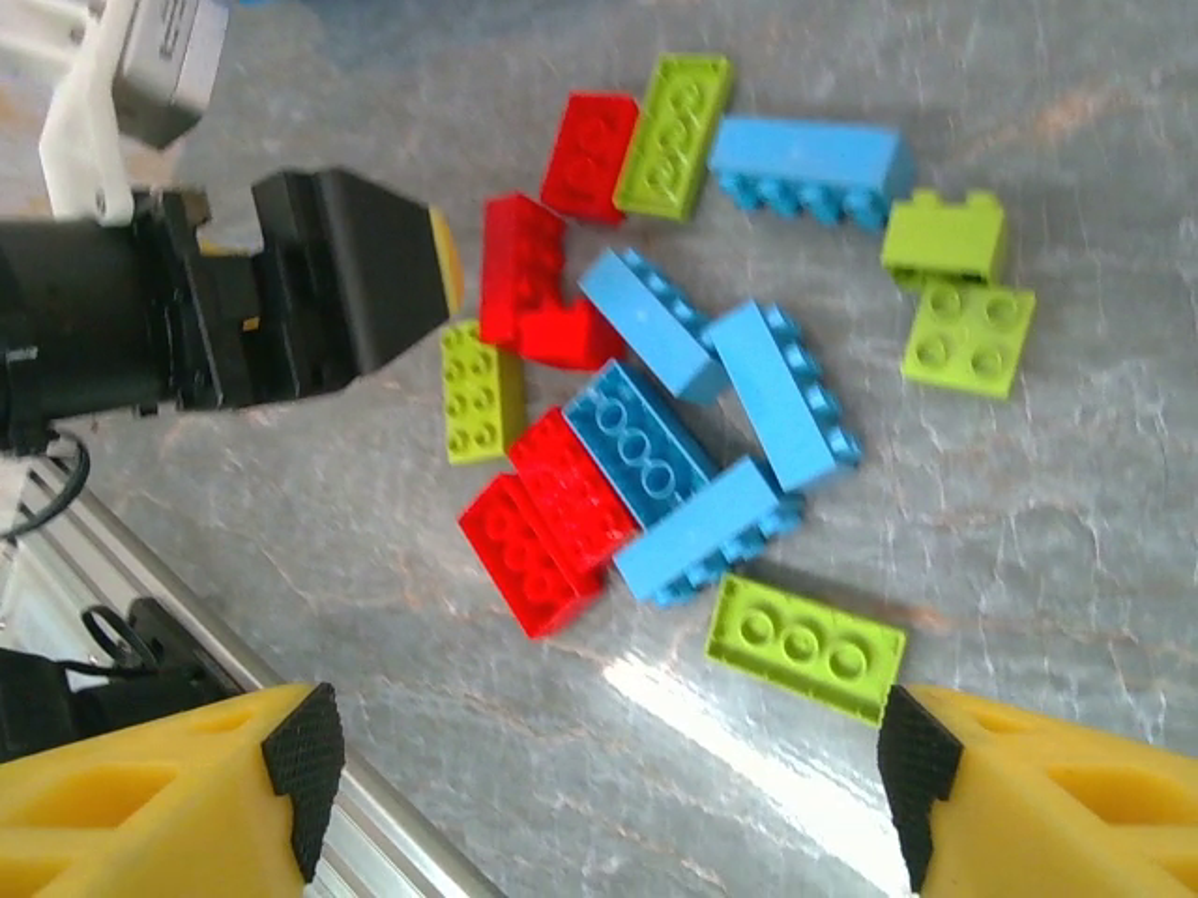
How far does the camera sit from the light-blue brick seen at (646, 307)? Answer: 0.270 m from the camera.
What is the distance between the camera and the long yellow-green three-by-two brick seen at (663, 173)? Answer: Close to 0.299 m.
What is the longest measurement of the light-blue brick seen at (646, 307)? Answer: I make the light-blue brick seen at (646, 307) about 0.070 m.
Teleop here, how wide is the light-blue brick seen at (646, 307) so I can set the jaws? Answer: My estimate is 0.027 m.
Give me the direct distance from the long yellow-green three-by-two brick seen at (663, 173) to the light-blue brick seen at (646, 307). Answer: Best guess: 0.068 m.
